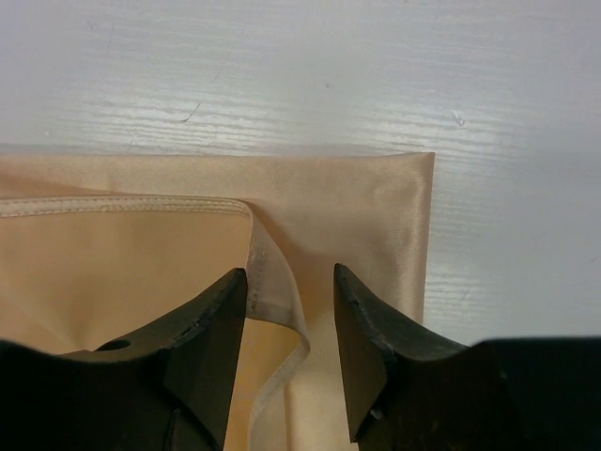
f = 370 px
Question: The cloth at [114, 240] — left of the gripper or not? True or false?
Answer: true

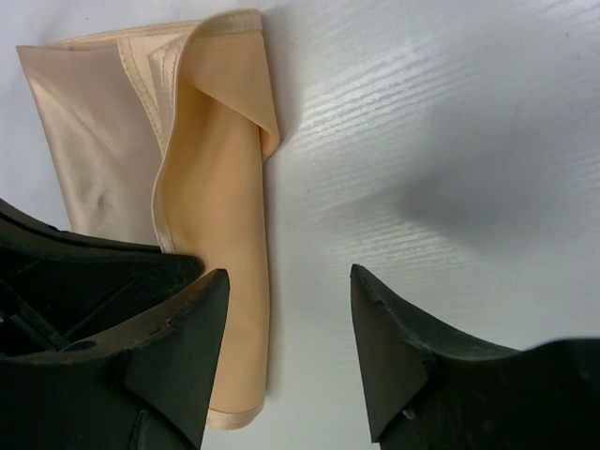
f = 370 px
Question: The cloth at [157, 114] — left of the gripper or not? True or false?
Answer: true

